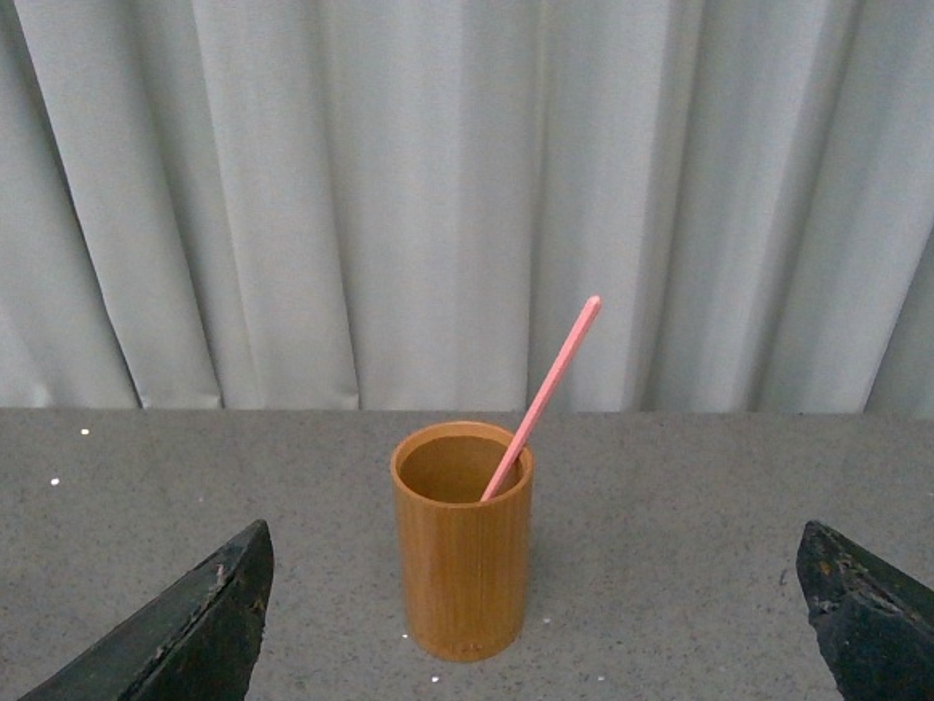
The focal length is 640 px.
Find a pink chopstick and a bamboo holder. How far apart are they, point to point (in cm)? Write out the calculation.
Pink chopstick: pixel (542, 394), depth: about 37.1 cm
Bamboo holder: pixel (462, 563), depth: about 35.6 cm
Gap in the image plane: about 10.5 cm
Depth gap = 37.1 - 35.6 = 1.5 cm
Total distance = sqrt(gap in the image plane^2 + depth gap^2) = sqrt(10.5^2 + 1.5^2) = 10.6 cm
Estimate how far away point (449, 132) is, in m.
0.512
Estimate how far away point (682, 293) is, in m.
0.648
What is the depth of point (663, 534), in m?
0.501
